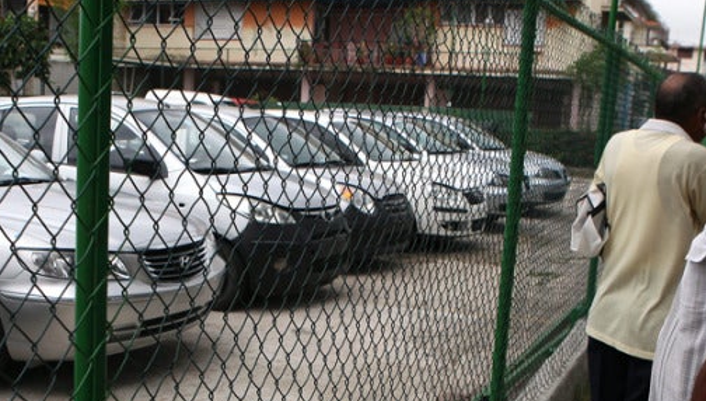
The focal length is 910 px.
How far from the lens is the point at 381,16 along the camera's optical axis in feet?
9.07

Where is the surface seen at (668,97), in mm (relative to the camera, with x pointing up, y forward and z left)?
(416, 3869, -1276)

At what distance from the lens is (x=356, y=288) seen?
10.7ft

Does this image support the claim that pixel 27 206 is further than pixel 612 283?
Yes

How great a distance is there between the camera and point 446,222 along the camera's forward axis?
3.88 metres

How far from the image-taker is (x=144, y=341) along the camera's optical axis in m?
5.00

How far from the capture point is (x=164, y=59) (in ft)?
5.82

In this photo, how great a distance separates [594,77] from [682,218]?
2.55 meters

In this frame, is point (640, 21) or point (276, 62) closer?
point (276, 62)

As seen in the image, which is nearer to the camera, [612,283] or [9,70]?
[9,70]

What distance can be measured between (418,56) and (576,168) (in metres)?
3.24

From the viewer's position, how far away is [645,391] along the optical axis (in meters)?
3.74

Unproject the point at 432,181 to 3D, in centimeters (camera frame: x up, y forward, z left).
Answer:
(7, 348, -29)

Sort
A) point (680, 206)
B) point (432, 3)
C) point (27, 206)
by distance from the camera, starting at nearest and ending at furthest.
1. point (432, 3)
2. point (680, 206)
3. point (27, 206)

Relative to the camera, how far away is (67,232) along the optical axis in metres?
4.67

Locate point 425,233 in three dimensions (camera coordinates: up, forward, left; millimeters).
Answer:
(-128, 3554, -274)

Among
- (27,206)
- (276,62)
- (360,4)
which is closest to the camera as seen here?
(276,62)

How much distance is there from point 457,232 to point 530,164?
974mm

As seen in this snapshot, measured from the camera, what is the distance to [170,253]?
2099mm

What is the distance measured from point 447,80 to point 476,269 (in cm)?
119

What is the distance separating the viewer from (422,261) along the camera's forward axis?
363 centimetres

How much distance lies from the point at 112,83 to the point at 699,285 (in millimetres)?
1424

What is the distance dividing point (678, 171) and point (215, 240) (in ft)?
7.18
